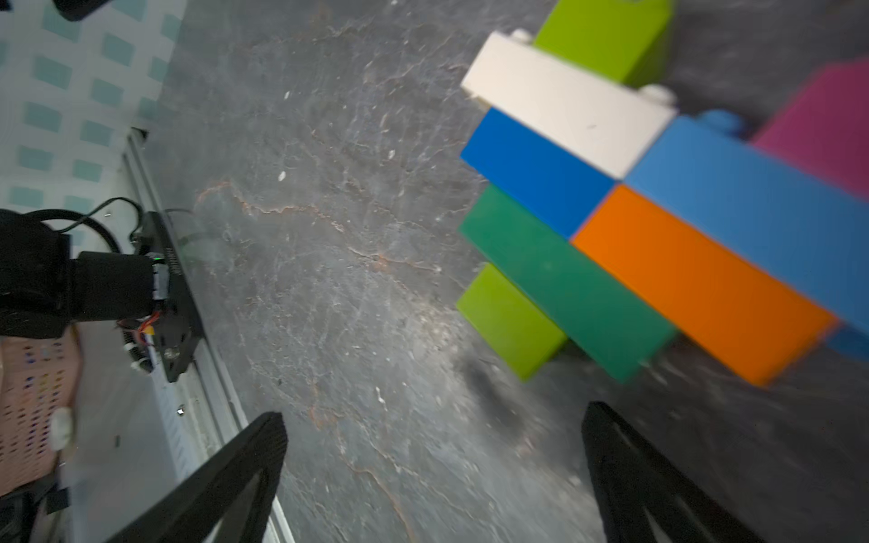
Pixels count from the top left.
<question>Relative move from jaws to the heart @ (635,202)?
A: 4.9 cm to the left, 6.7 cm up, 0.9 cm forward B: 4.9 cm to the right, 6.7 cm up, 0.9 cm forward C: 4.9 cm to the left, 6.7 cm down, 0.9 cm forward D: 4.9 cm to the right, 6.7 cm down, 0.9 cm forward</question>
<answer>B</answer>
